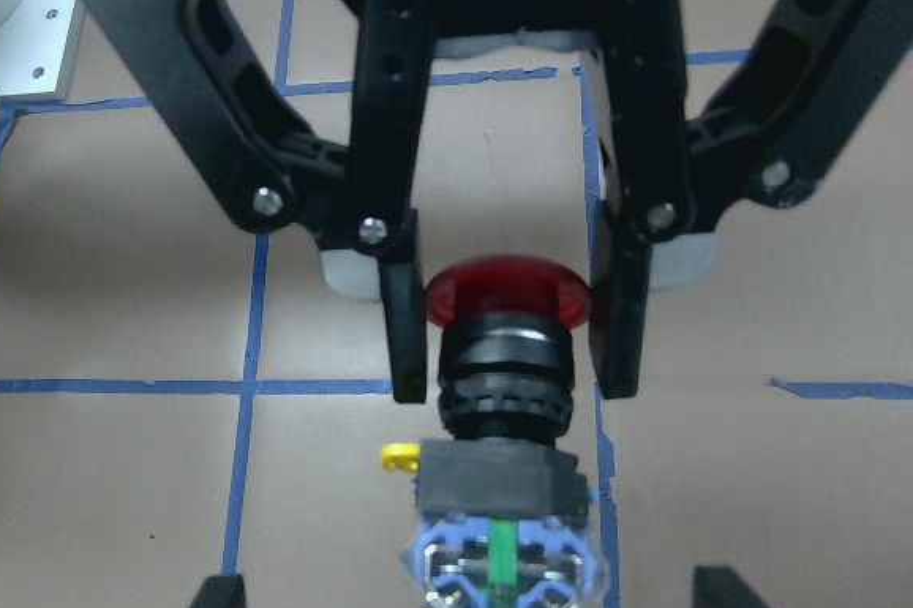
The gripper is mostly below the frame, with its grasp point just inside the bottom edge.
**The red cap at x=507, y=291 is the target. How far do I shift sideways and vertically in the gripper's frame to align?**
It's 1.0 cm to the right and 6.4 cm up.

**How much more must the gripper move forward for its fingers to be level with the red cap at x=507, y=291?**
Something like 0.9 cm.

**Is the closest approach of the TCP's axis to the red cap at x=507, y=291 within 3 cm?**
No.

